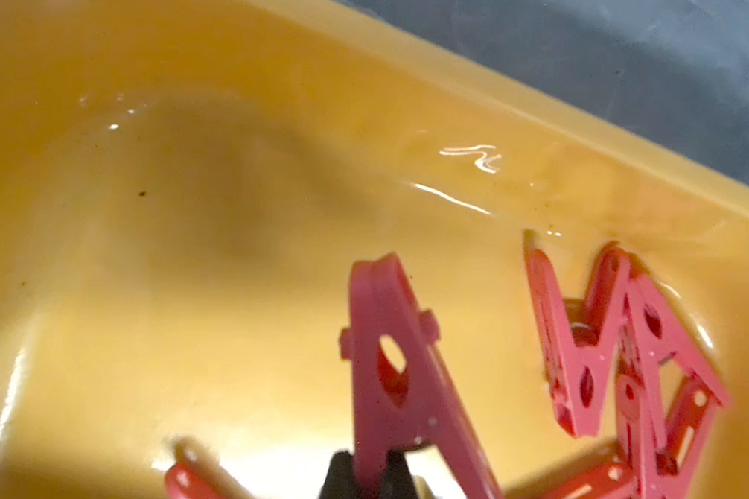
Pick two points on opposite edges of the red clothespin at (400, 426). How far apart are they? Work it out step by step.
Real span: about 2.0 cm
Endpoints: (355, 444), (461, 403)
Span in the image = sqrt((461 - 355)^2 + (444 - 403)^2) = 114 px
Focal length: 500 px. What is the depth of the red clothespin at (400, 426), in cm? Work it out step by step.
Distance from the camera = focal length * real span / span in the image = 500 * 2.0 / 114 = 8.8 cm
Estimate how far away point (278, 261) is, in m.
0.148
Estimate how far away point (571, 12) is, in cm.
16.8
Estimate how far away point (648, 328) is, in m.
0.160
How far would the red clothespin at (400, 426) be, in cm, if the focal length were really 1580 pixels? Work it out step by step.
Distance from the camera = focal length * real span / span in the image = 1580 * 2.0 / 114 = 27.7 cm
